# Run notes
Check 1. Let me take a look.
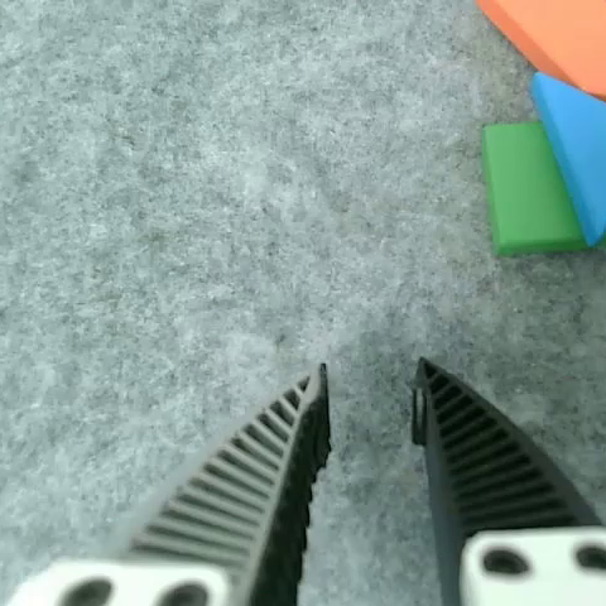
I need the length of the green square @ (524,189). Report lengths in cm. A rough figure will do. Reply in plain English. About 3cm.
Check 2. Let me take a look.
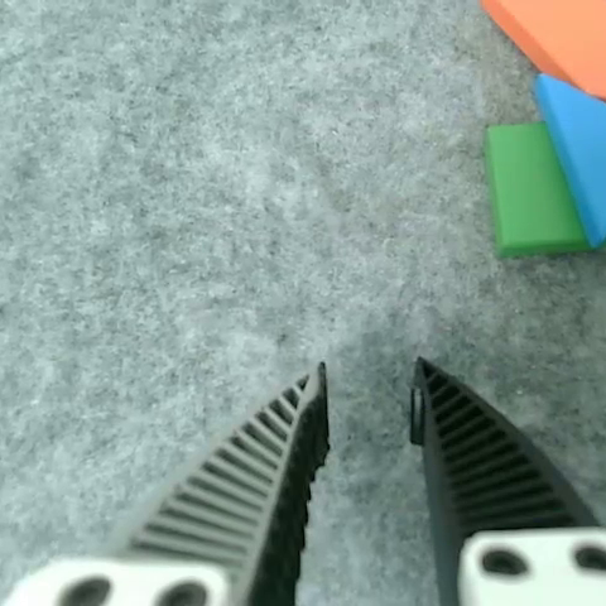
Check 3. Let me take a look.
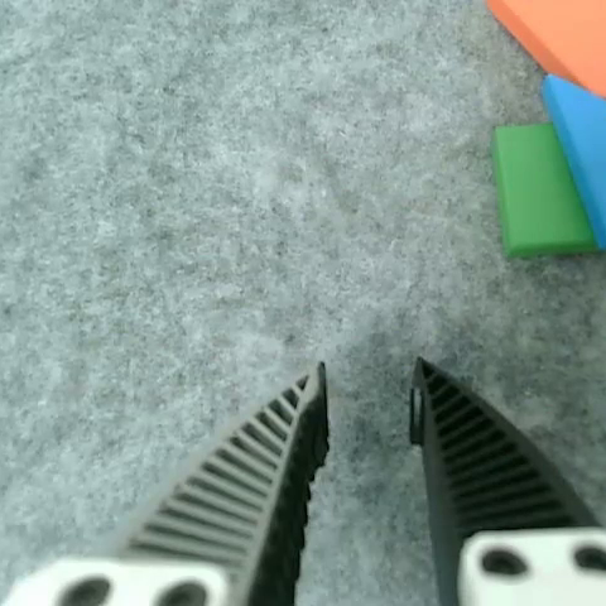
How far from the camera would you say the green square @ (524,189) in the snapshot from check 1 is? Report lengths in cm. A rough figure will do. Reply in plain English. It's roughly 14cm from the lens.
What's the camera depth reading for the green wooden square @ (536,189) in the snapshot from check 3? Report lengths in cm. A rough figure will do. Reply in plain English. Looks like 14cm.
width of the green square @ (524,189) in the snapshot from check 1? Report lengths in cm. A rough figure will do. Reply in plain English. The green square @ (524,189) in the snapshot from check 1: about 2cm.
